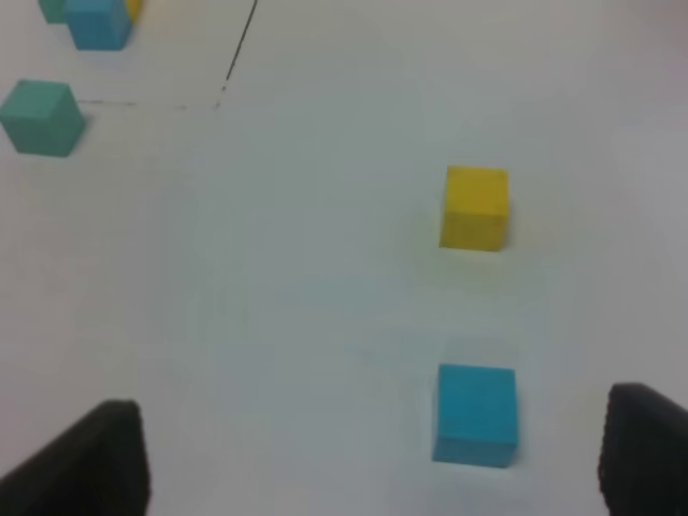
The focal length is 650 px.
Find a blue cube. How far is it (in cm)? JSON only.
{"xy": [474, 413], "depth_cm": 32.4}
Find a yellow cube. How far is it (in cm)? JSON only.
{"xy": [474, 208], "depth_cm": 40.8}
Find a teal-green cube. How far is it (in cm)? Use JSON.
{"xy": [41, 115], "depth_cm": 46.6}
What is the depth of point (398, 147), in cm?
49.7
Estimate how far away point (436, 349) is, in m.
0.38
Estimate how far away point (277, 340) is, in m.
0.39
